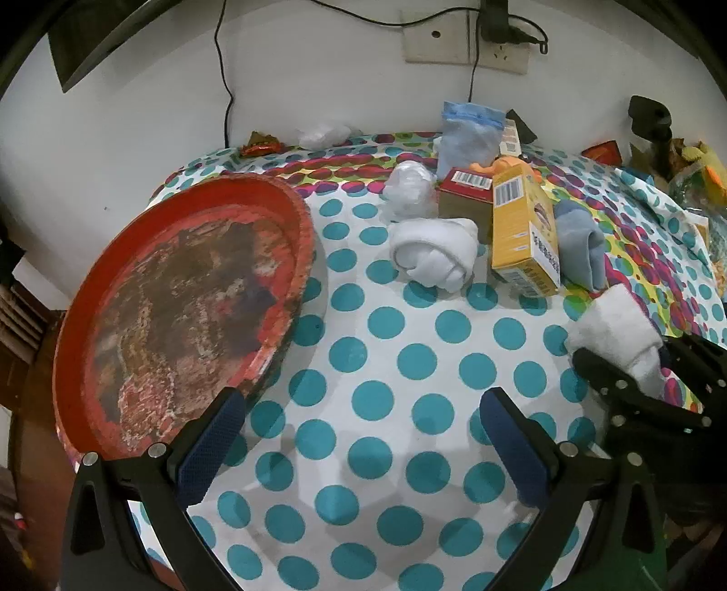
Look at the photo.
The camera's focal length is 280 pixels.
Can you tell how far the spot at (223, 415) is from the camera? Answer in a sentence.
Looking through the camera, the spot at (223, 415) is about 87 millimetres away.
I want to know how far the spot at (345, 407) is from the camera. Answer in a sentence.
From the viewpoint of this photo, the spot at (345, 407) is 157 millimetres away.
How far are the spot at (223, 415) and the spot at (330, 503) from each other? Answer in a sentence.
The actual distance between the spot at (223, 415) and the spot at (330, 503) is close to 85 millimetres.
Depth of the spot at (330, 503) from the viewer? Answer in a sentence.
From the viewpoint of this photo, the spot at (330, 503) is 126 millimetres away.
Let me know whether the spot at (312, 476) is farther from the camera than 73 millimetres.
Yes.
what is distance of the spot at (246, 332) to the camera
Answer in a sentence.
From the lens, the spot at (246, 332) is about 193 millimetres away.
What distance separates the spot at (299, 359) from the camera? Answer in a sentence.
From the lens, the spot at (299, 359) is about 177 millimetres away.
how far away is the spot at (246, 332) from the spot at (345, 407)
Answer in a sentence.
The actual distance between the spot at (345, 407) and the spot at (246, 332) is close to 93 millimetres.
